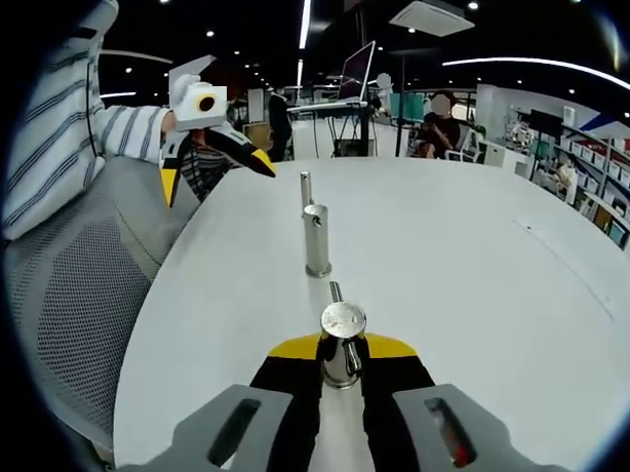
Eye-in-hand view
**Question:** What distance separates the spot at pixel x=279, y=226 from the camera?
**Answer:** It's 11 in away.

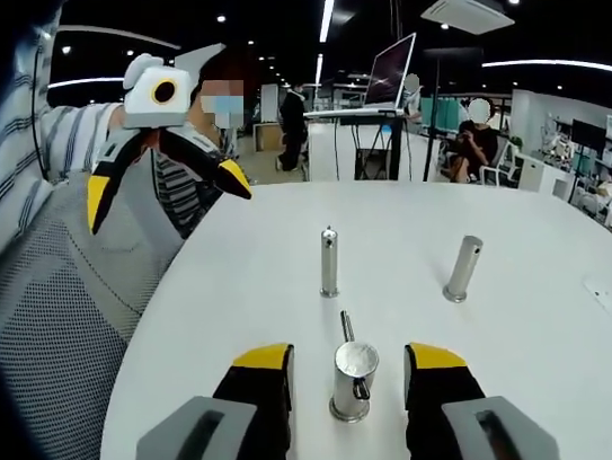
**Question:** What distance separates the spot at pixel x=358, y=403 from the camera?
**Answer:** It's 4 in away.

